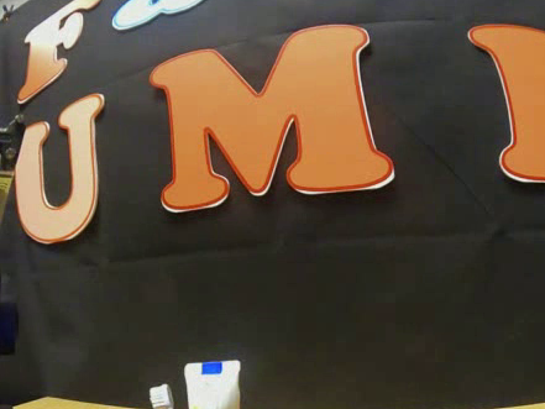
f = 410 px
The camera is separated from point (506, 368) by 48.7 cm.
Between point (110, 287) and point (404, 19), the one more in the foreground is point (404, 19).
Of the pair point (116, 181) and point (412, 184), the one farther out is point (116, 181).
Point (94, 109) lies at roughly 75.3 cm from the camera.
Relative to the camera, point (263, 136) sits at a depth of 63.0 cm.
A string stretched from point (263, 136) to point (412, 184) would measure 24.2 cm.
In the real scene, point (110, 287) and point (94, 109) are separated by 41.8 cm, point to point.
